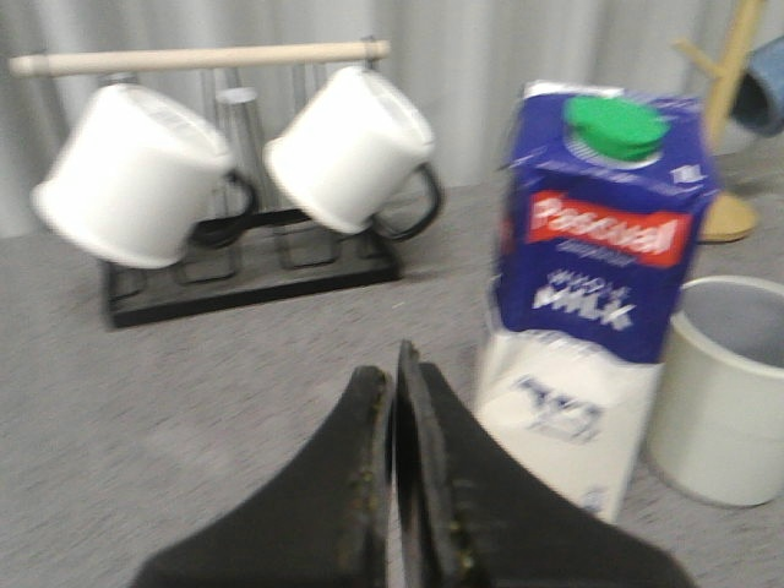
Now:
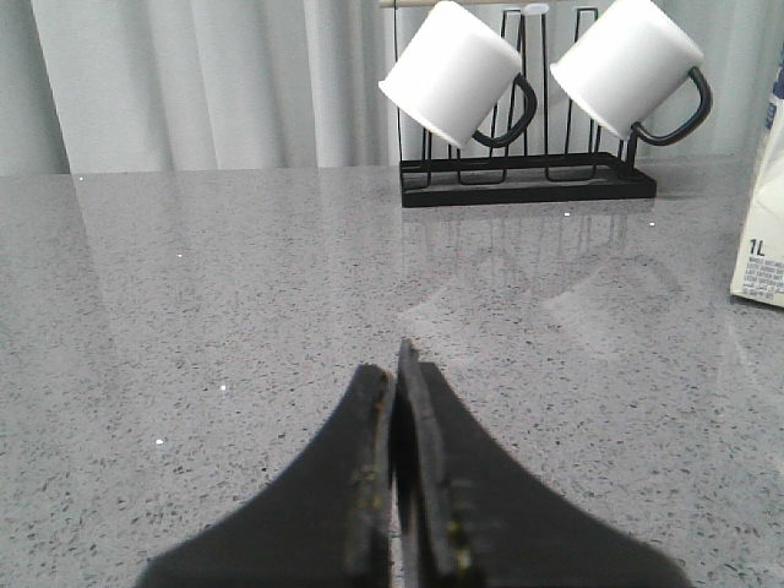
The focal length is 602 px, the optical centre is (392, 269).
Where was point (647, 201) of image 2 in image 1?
[391, 288]
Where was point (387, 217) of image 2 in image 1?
[79, 357]
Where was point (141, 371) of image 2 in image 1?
out of view
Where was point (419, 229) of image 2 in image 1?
[120, 383]
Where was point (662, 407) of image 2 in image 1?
out of view
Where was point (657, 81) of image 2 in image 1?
[387, 181]
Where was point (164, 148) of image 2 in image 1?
out of view
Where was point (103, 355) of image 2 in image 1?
out of view
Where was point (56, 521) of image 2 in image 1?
out of view
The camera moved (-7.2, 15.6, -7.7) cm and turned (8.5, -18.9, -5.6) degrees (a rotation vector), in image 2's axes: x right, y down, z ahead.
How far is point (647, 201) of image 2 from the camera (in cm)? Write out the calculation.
In image 1: (391, 288)
Lens distortion: small
Corrected for the turn = (391, 288) rotated by (-8.5, 18.9, 5.6) degrees = (592, 393)
Parallax in y = 393 - 201 = 192 px
Pixels from centre = 393 - 269 = 124 px
Depth = (focal length * move down - pixels from centre * move ahead) / parallax = (602 * 15.6 - 124 * (-7.7)) / 192 = (9391.2 - (-954.8)) / 192 = 10346 / 192 = 53.9 cm
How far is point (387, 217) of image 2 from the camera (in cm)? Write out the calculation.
In image 1: (79, 357)
Lens distortion: small
Corrected for the turn = (79, 357) rotated by (-8.5, 18.9, 5.6) degrees = (286, 417)
Parallax in y = 417 - 217 = 200 px
Pixels from centre = 417 - 269 = 148 px
Depth = (focal length * move down - pixels from centre * move ahead) / parallax = (602 * 15.6 - 148 * (-7.7)) / 200 = (9391.2 - (-1139.6)) / 200 = 10530.8 / 200 = 52.7 cm
